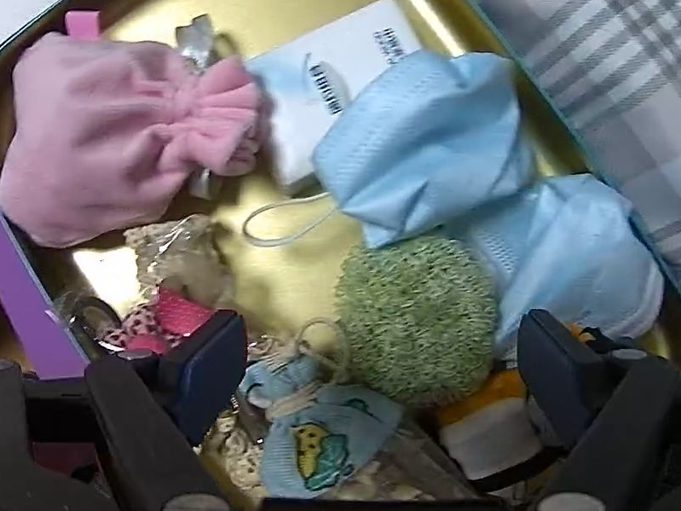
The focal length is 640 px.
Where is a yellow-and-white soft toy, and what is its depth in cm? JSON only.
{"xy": [491, 421], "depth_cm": 21.3}
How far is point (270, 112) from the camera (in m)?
0.234
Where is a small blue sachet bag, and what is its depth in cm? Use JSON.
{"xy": [320, 428], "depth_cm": 20.0}
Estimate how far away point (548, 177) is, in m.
0.249
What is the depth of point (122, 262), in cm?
24.7
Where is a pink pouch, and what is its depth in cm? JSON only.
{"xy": [99, 130], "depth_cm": 20.0}
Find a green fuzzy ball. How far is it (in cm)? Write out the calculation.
Position in the image: (415, 310)
Edges: (338, 319), (496, 323)
Apparent size = sqrt((496 - 338)^2 + (323 - 319)^2) = 158 px
Physical size ≈ 5.4 cm
Depth = focal length * physical size / apparent size = 640 * 5.4 / 158 = 21.9 cm
